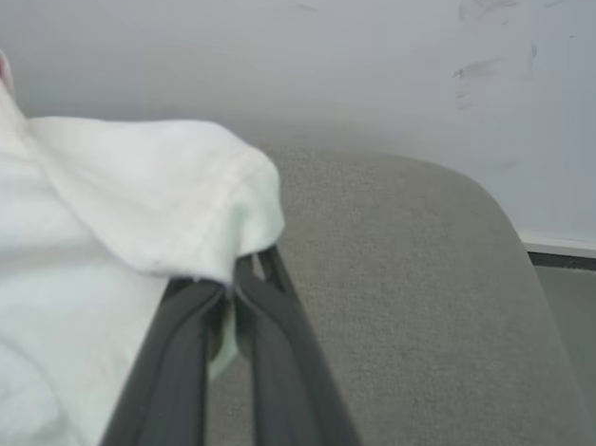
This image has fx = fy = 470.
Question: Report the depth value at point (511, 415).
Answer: roughly 32.5 centimeters

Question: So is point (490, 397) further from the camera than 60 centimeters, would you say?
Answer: no

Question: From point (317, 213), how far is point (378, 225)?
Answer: roughly 5.2 centimeters

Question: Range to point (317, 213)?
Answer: roughly 39.0 centimeters

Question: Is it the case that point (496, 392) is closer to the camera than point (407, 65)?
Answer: yes

